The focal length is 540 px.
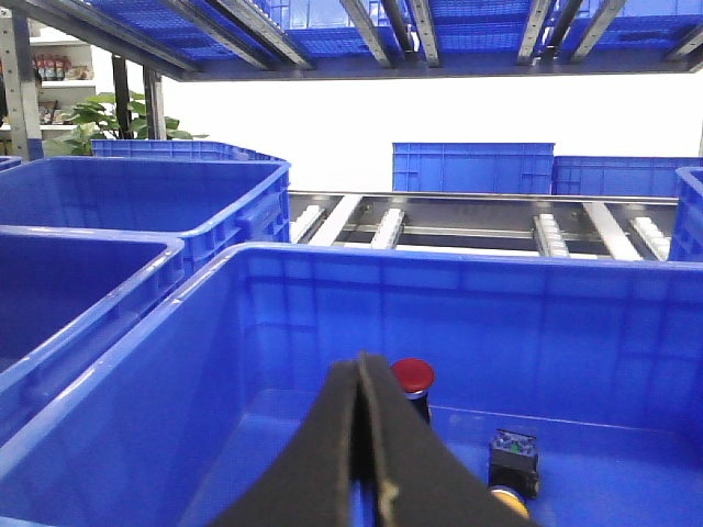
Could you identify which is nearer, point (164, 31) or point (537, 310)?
point (537, 310)

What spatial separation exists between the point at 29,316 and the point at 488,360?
476mm

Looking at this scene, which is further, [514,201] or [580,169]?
[580,169]

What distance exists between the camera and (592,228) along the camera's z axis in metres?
0.913

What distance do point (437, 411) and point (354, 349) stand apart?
0.094 meters

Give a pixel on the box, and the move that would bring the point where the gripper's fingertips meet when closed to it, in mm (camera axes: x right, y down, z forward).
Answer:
(220, 363), offset (-114, 62, 334)

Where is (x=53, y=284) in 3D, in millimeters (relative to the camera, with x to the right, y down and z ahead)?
(-309, 34, 555)

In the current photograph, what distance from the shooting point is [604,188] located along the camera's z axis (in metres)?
1.234

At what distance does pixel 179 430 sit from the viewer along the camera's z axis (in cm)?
38.8

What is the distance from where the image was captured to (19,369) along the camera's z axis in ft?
0.953

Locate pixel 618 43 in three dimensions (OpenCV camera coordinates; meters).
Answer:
(0.578, -0.458, 1.193)

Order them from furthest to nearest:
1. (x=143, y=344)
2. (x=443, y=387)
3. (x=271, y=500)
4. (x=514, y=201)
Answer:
(x=514, y=201) → (x=443, y=387) → (x=143, y=344) → (x=271, y=500)

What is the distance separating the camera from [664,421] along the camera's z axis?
17.90 inches

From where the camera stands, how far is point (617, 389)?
45.3 cm

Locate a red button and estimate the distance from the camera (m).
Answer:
(414, 374), 0.433 m

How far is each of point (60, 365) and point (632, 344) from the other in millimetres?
413

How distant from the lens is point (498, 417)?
0.483 m

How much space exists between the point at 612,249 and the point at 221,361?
0.598 metres

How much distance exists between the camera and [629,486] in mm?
410
